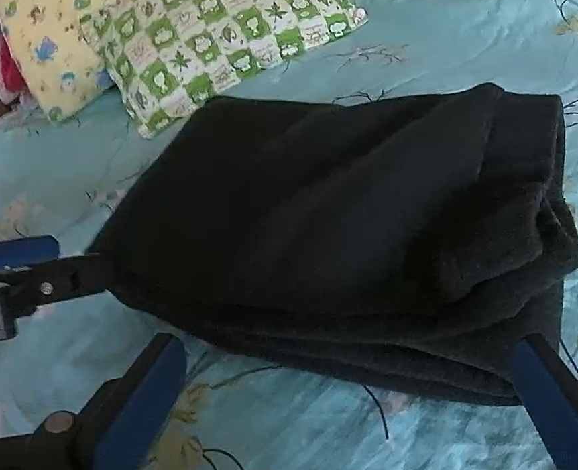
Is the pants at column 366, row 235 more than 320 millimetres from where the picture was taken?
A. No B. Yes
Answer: A. No
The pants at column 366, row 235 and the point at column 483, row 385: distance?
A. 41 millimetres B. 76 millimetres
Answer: B. 76 millimetres
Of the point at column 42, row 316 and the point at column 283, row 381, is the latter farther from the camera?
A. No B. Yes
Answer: A. No
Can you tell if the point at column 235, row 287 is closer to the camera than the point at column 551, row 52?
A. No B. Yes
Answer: B. Yes
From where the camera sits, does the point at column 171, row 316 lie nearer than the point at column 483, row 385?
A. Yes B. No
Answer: B. No
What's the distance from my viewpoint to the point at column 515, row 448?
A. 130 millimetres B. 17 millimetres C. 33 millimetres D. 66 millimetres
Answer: A. 130 millimetres
